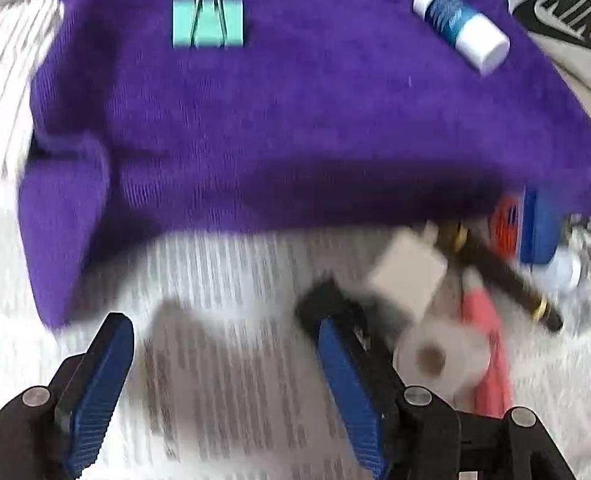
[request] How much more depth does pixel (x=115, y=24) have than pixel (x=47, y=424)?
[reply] Approximately 5.0 inches
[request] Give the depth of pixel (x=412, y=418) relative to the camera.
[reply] Approximately 2.9 inches
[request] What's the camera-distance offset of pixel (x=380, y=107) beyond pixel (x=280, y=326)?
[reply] Approximately 2.2 inches
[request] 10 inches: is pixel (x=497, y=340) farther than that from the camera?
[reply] No
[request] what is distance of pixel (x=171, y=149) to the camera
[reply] Approximately 6.4 inches
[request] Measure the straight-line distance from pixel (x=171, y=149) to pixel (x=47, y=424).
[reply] Approximately 5.2 inches
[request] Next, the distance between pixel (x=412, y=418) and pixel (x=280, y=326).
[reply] Approximately 3.1 inches
